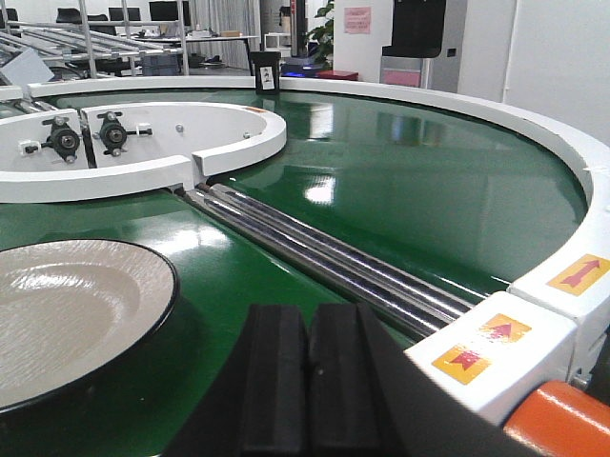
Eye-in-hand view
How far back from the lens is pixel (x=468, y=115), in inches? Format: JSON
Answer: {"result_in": 46.5}
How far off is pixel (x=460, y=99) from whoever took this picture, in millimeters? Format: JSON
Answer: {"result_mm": 1216}
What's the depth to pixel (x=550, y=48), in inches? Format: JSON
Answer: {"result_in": 118.0}
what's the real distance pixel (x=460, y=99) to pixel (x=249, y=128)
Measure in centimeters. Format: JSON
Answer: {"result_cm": 55.6}
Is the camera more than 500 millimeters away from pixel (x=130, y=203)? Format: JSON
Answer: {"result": true}
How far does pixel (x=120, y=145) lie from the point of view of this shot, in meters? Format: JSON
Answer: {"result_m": 1.135}
